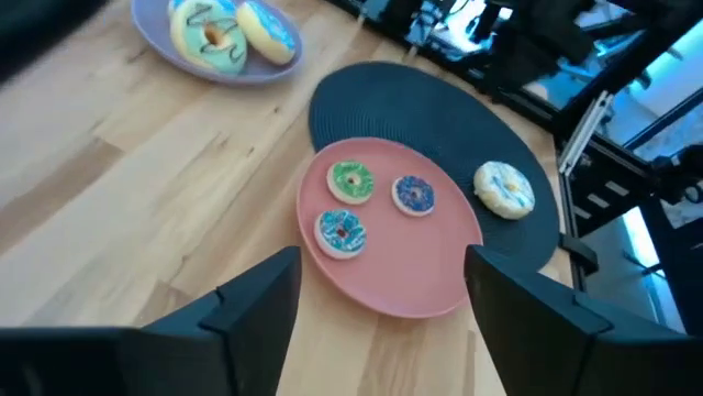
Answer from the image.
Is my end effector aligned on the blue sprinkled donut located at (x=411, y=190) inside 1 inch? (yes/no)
no

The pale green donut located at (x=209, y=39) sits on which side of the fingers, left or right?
left

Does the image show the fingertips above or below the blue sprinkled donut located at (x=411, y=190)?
below

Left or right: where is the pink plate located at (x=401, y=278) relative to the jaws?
right

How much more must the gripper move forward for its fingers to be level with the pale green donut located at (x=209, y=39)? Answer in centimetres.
approx. 32.0 centimetres

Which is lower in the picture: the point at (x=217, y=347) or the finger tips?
the point at (x=217, y=347)

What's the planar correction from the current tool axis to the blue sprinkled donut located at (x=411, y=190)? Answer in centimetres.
right: 5.1 centimetres / down: 6.7 centimetres

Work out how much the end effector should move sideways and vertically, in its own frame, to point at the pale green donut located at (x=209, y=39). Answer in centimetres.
left: 16.8 centimetres / up: 9.0 centimetres

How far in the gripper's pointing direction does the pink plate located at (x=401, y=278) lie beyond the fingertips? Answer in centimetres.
approx. 19.3 centimetres

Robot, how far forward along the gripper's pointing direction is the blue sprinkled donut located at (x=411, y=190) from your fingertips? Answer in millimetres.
approx. 274 millimetres

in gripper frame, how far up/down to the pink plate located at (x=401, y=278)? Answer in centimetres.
down: 12.7 centimetres

